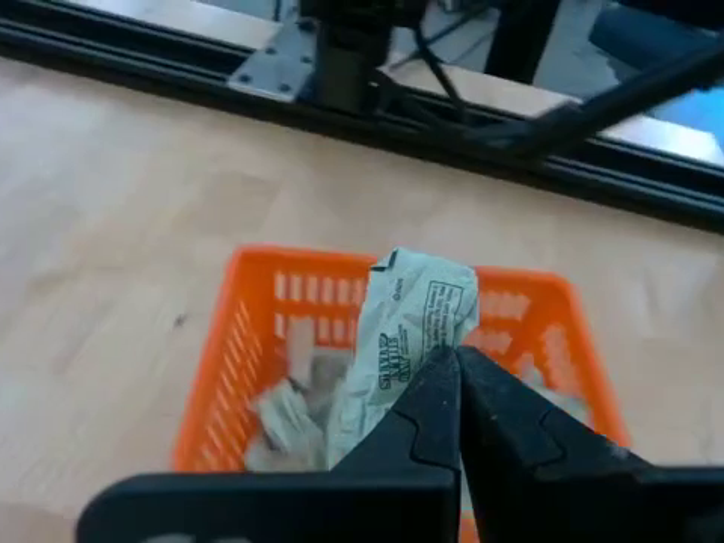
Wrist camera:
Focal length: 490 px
Question: What's the depth of the surface at (85, 210) in this frame?
Answer: 11.6 in

Question: Give me the depth of the bin at pixel (228, 355).
Answer: 7.3 in

Question: please estimate depth for the surface at (569, 267)
Answer: 12.1 in

